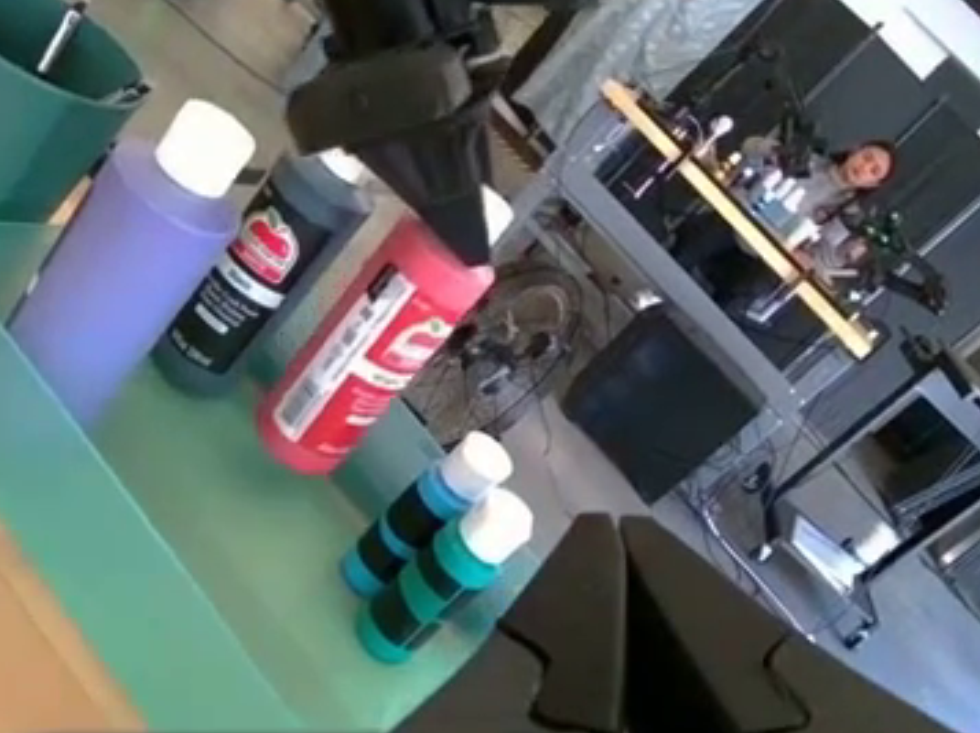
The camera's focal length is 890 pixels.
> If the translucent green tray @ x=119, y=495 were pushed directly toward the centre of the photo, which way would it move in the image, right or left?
right
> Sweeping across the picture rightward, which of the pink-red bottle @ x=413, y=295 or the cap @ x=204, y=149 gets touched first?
the cap
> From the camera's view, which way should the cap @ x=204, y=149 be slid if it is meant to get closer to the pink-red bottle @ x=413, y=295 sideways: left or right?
right
